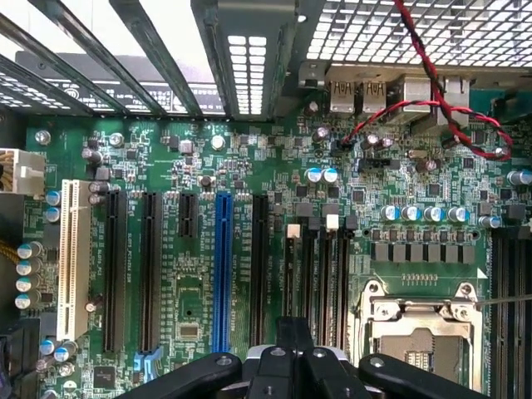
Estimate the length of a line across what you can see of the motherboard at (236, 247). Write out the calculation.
Real span ≈ 27.2 cm
Edges: (19, 251), (491, 244)
Span in pixels = √((491 − 19)² + (251 − 244)²) = 472 px
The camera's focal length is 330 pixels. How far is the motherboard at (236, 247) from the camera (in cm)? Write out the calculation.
Distance = focal length × real span ÷ span in pixels = 330 × 27.2 ÷ 472 = 19.0 cm
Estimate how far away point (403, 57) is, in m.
0.151
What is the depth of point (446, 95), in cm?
16.5
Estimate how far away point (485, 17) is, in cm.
11.9
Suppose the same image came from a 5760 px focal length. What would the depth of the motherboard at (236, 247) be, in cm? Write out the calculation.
Distance = focal length × real span ÷ span in pixels = 5760 × 27.2 ÷ 472 = 331.9 cm
